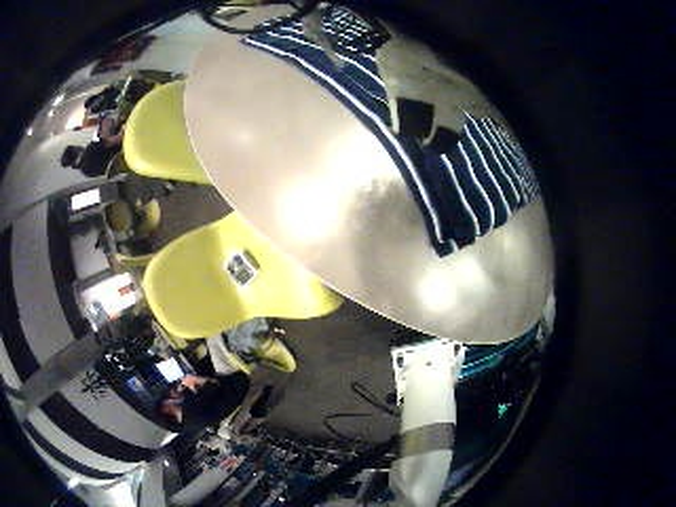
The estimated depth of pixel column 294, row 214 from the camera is 0.170 meters.
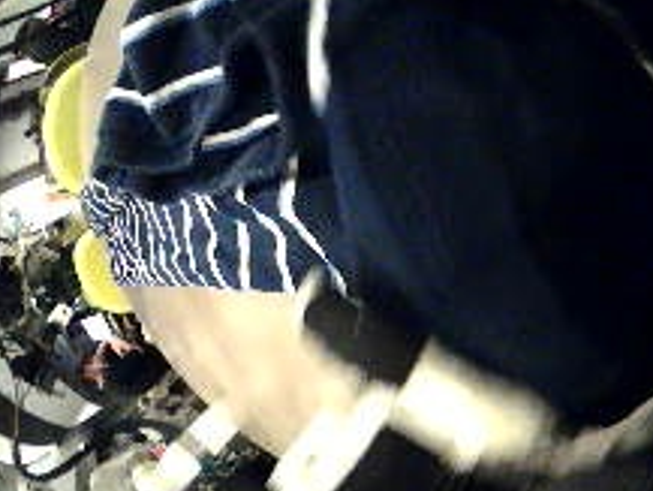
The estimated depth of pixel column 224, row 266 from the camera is 0.137 meters.
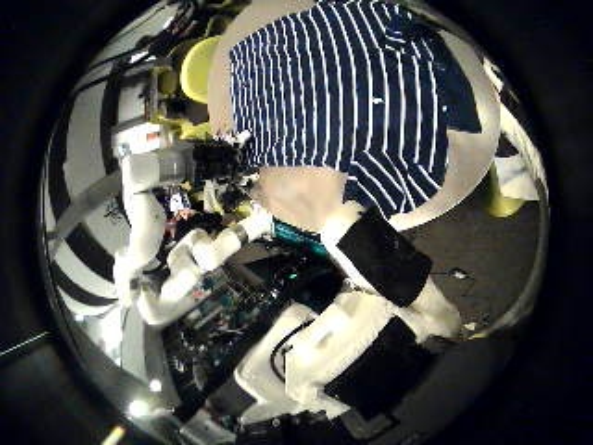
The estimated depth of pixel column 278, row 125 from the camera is 0.311 meters.
